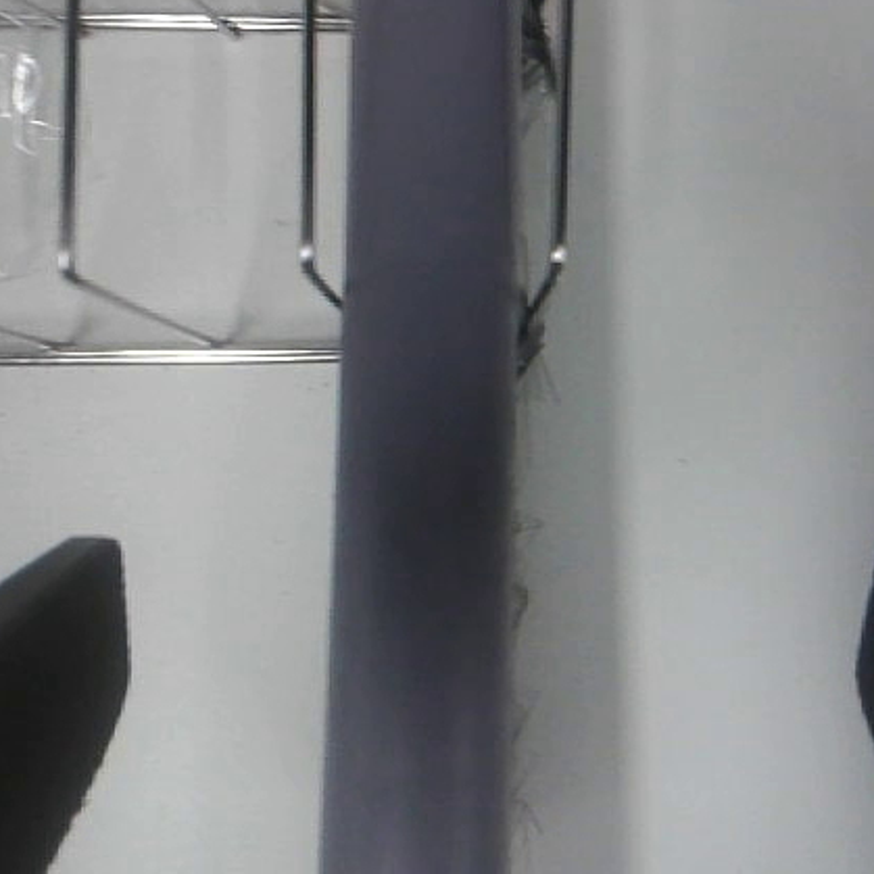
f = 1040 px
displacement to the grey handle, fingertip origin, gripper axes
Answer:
left: 1.0 cm; up: 0.8 cm; forward: 4.1 cm
